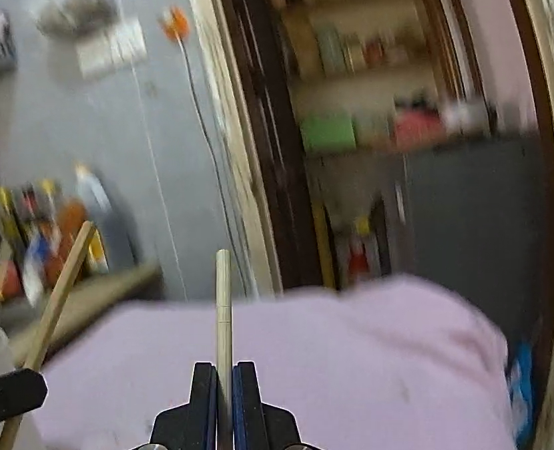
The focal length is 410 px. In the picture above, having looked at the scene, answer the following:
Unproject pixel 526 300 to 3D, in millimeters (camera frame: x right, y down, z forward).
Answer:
(806, 211, 1117)

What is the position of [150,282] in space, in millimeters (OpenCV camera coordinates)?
(-281, 127, 880)

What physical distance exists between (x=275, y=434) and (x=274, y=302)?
0.428m

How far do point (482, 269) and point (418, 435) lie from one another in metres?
1.035

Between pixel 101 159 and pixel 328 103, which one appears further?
pixel 328 103

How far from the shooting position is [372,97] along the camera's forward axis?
1993 millimetres

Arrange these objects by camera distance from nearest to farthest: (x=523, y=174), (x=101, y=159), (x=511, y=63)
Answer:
1. (x=101, y=159)
2. (x=523, y=174)
3. (x=511, y=63)

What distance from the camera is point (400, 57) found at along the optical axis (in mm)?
1895

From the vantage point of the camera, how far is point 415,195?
1.118 metres

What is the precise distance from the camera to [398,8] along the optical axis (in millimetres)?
1876

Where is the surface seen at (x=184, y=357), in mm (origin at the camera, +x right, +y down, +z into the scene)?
(-98, 142, 416)

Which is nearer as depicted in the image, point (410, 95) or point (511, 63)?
point (511, 63)

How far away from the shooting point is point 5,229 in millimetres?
818

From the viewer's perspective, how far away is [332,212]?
2.144 metres

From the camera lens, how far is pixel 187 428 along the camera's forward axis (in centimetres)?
8.6

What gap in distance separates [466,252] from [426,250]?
5.04 inches

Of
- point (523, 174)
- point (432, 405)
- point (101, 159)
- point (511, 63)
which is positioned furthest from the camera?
point (511, 63)

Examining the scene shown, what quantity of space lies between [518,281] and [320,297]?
3.106 ft

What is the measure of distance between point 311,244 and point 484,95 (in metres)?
1.042

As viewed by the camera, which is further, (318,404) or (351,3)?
(351,3)

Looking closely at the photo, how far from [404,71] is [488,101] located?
50.1 centimetres

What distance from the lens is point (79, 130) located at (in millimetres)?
865

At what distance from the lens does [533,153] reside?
104.3 cm
